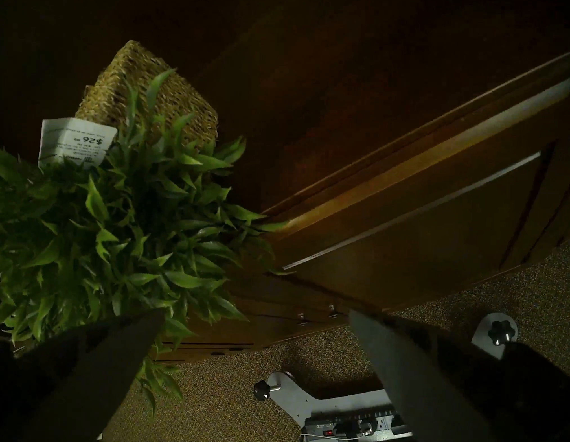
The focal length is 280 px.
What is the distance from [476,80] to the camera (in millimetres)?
170

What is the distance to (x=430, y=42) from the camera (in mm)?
196

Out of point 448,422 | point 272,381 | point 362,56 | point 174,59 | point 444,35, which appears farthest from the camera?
point 272,381

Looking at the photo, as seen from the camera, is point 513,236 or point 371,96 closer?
point 371,96

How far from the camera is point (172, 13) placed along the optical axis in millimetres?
309

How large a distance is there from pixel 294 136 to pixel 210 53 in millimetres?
229

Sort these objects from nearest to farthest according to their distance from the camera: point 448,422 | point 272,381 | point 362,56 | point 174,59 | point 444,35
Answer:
point 448,422 < point 444,35 < point 362,56 < point 174,59 < point 272,381

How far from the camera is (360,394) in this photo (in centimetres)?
72.6

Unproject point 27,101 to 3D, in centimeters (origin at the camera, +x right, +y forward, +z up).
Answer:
(-39.5, 33.7, 19.2)

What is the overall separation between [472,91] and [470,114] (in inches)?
0.59

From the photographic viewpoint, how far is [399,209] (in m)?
0.23

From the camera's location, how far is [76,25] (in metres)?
0.28

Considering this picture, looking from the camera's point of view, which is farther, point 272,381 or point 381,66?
point 272,381

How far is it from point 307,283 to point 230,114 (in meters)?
0.23

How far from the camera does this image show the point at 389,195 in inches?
8.22

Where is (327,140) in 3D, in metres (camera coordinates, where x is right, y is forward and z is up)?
(0.034, 0.220, 0.063)

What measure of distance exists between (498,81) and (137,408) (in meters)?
1.86

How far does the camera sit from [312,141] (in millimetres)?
228

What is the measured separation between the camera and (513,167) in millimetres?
213

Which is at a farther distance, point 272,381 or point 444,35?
point 272,381

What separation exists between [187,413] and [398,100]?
143.6 centimetres

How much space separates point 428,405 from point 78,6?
470 mm

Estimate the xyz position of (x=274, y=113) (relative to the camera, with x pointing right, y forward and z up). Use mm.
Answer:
(-9, 263, 104)
